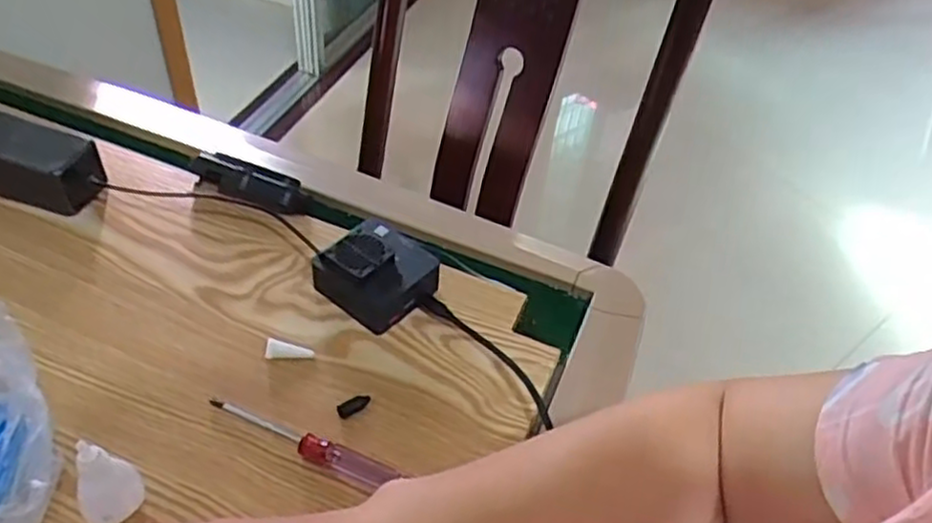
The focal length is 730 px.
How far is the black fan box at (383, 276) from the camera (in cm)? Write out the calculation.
Edges: (331, 245), (416, 308)
Real size: about 8.3 cm
Apparent size = sqrt((416 - 331)^2 + (308 - 245)^2) = 106 px
Depth = focal length * real size / apparent size = 730 * 8.3 / 106 = 57.2 cm
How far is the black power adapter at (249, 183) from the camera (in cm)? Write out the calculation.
Edges: (191, 162), (307, 203)
Real size: about 10.7 cm
Apparent size = sqrt((307 - 191)^2 + (203 - 162)^2) = 123 px
Depth = focal length * real size / apparent size = 730 * 10.7 / 123 = 63.5 cm
